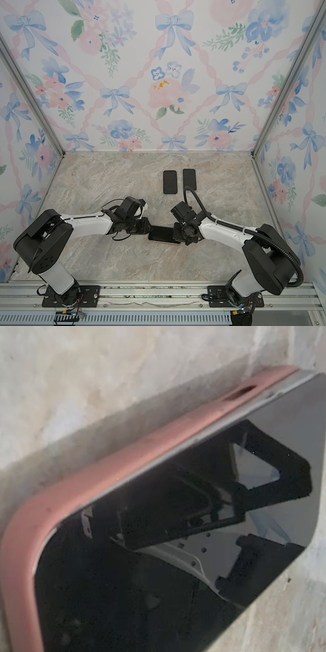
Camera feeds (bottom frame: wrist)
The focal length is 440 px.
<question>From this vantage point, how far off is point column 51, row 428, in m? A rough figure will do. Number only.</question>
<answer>0.09</answer>
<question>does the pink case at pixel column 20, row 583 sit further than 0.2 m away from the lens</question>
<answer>no</answer>
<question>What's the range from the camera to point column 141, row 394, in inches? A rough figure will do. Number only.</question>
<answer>4</answer>
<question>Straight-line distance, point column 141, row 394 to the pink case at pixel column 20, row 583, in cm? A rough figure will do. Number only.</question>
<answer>5</answer>
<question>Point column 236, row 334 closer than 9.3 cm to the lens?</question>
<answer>no</answer>
